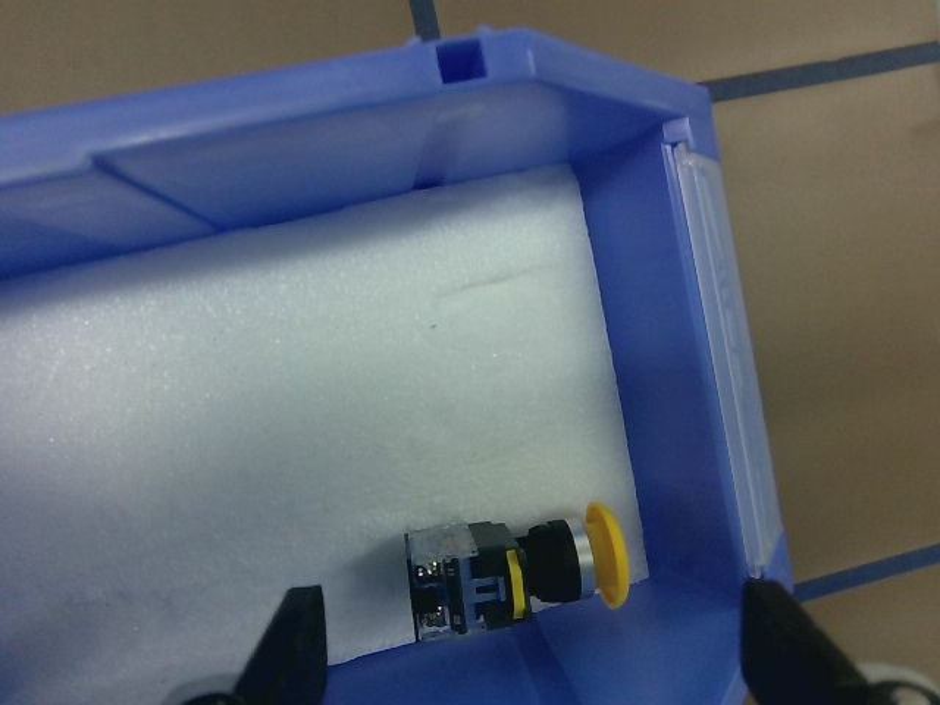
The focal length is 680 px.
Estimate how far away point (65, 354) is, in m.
0.238
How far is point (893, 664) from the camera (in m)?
0.337
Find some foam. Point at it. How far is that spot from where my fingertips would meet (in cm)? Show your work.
Where the fingertips would meet: pixel (526, 599), depth ≈ 16.0 cm
Foam: pixel (237, 410), depth ≈ 25.0 cm
Forward = object depth - fingertip depth = 25.0 - 16.0 = 9.0 cm
Right of the fingertips ≈ -9.9 cm
Down from the fingertips ≈ -3.7 cm
Distance = sqrt(forward^2 + right^2 + down^2) = sqrt(9.0^2 + (-9.9)^2 + (-3.7)^2) = 13.9 cm
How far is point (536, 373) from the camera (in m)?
0.269
